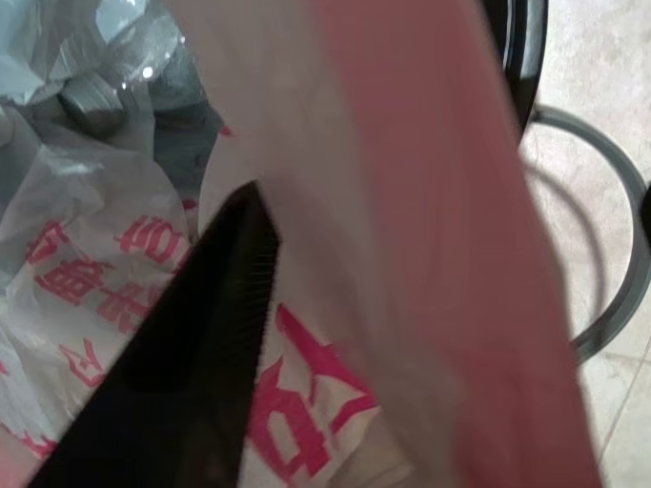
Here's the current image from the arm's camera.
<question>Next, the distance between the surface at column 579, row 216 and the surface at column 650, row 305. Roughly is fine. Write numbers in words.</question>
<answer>eleven centimetres</answer>
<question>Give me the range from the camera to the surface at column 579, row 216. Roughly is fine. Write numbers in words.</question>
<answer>fifty centimetres</answer>
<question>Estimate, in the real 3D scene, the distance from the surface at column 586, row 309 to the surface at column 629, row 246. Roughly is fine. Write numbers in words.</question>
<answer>seven centimetres</answer>
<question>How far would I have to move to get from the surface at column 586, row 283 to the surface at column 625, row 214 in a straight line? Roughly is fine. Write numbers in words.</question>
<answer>seven centimetres</answer>
